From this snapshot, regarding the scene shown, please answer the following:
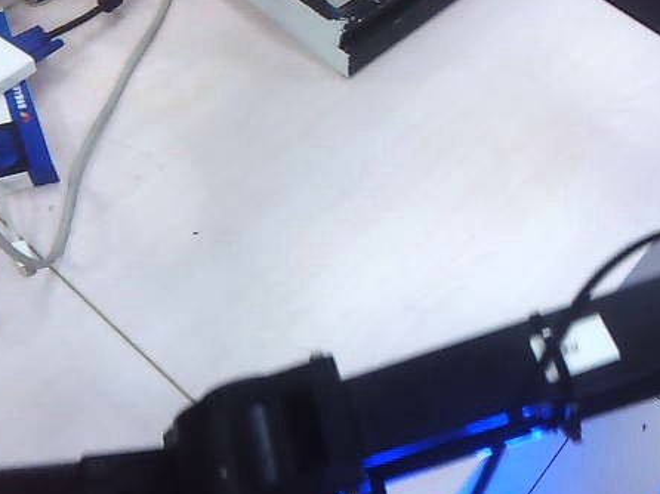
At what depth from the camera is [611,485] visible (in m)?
1.280

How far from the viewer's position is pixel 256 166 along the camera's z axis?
606mm

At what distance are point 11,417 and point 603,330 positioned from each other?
411mm

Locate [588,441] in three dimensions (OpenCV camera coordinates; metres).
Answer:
(0.524, 0.395, 1.324)

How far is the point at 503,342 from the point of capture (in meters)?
0.232

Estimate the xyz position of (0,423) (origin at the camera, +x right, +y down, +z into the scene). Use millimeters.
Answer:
(-226, 122, 474)

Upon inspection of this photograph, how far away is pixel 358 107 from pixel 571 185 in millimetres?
216

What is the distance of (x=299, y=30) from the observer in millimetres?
679

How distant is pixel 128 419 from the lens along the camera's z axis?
0.481 meters

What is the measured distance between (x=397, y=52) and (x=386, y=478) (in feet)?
1.799

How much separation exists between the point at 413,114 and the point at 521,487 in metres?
0.901

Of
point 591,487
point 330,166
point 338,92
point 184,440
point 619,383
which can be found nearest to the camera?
point 619,383

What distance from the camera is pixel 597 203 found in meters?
0.619

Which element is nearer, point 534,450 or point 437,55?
point 437,55

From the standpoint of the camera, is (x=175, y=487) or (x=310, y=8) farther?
(x=310, y=8)

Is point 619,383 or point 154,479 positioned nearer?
point 619,383

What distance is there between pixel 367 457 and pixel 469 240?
386mm

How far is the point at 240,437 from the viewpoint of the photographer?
0.226 meters

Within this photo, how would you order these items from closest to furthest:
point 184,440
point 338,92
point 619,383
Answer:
1. point 619,383
2. point 184,440
3. point 338,92

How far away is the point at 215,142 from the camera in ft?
2.021

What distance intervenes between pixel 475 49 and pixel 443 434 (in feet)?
1.869

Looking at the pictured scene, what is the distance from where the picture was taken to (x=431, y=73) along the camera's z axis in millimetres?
686

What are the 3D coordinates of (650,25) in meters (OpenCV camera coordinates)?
(0.359, -0.248, 0.749)
